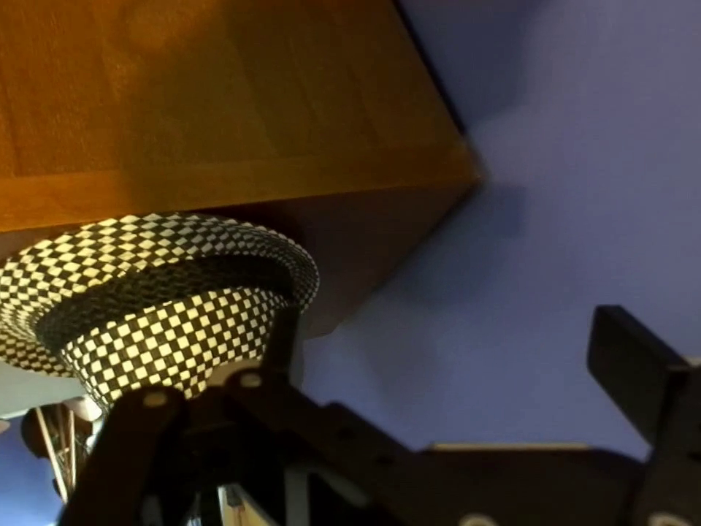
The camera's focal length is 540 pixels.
1. In this image, which is closer: point (214, 329) or point (577, 427)?
point (214, 329)
2. Give an estimate of the distance between point (577, 427) and point (214, 329). [centimeters]
28.5 centimetres
3. Tell me how far it is between point (516, 493) and point (274, 361). [centimeters]
6.1 centimetres
4. I need to know: is point (98, 377) nearer the camera than point (274, 361) is?
no
